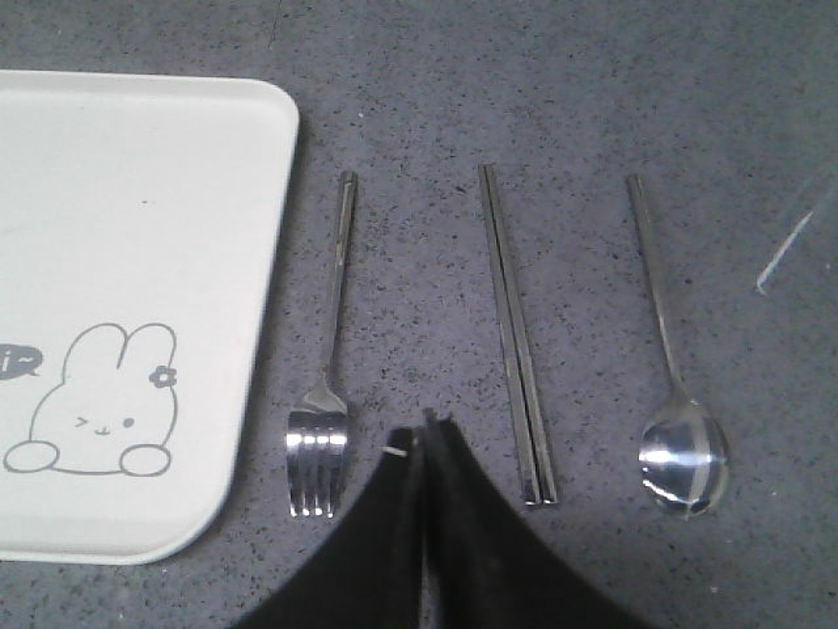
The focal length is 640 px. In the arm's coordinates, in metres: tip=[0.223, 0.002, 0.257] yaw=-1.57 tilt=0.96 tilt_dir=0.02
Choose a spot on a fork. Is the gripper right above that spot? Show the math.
Fork: pixel (316, 438)
Going straight down, the gripper lands at: (443, 612)
Gap right in the image ≈ -0.051 m
Gap up in the image ≈ 0.065 m
Image right, in the arm's axes = (cos(yaw), sin(yaw)) = (cos(-1.57), sin(-1.57)) = (0.001, -1.000)
Image up, in the arm's axes = (-sin(yaw), cos(yaw)) = (1.000, 0.001)
Move = gap right × image right + gap up × image up = -0.051 × (0.001, -1.000) + 0.065 × (1.000, 0.001) = (0.065, 0.051) m
Goal = tip + move = (0.223, 0.002) + (0.065, 0.051) = (0.288, 0.053) m
Length of the move = √(0.065² + 0.051²) = 0.083 m
Lined up (within 0.02 m)? 0.083 ≥ 0.02, so no
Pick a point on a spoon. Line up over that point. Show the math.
Spoon: pixel (682, 444)
Going straight down, the gripper lands at: (443, 612)
Gap right in the image ≈ 0.103 m
Gap up in the image ≈ 0.063 m
Image right, in the arm's axes = (cos(yaw), sin(yaw)) = (cos(-1.57), sin(-1.57)) = (0.001, -1.000)
Image up, in the arm's axes = (-sin(yaw), cos(yaw)) = (1.000, 0.001)
Move = gap right × image right + gap up × image up = 0.103 × (0.001, -1.000) + 0.063 × (1.000, 0.001) = (0.063, -0.103) m
Goal = tip + move = (0.223, 0.002) + (0.063, -0.103) = (0.286, -0.101) m
Length of the move = √(0.063² + (-0.103)²) = 0.121 m
Lined up to begin with (within 0.02 m)? 0.121 ≥ 0.02, so no
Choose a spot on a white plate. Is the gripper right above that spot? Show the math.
White plate: pixel (144, 184)
Going straight down, the gripper lands at: (443, 612)
Gap right in the image ≈ -0.154 m
Gap up in the image ≈ 0.210 m
Image right, in the arm's axes = (cos(yaw), sin(yaw)) = (cos(-1.57), sin(-1.57)) = (0.001, -1.000)
Image up, in the arm's axes = (-sin(yaw), cos(yaw)) = (1.000, 0.001)
Move = gap right × image right + gap up × image up = -0.154 × (0.001, -1.000) + 0.210 × (1.000, 0.001) = (0.210, 0.154) m
Goal = tip + move = (0.223, 0.002) + (0.210, 0.154) = (0.433, 0.156) m
Length of the move = √(0.210² + 0.154²) = 0.260 m
Lined up (within 0.02 m)? 0.260 ≥ 0.02, so no
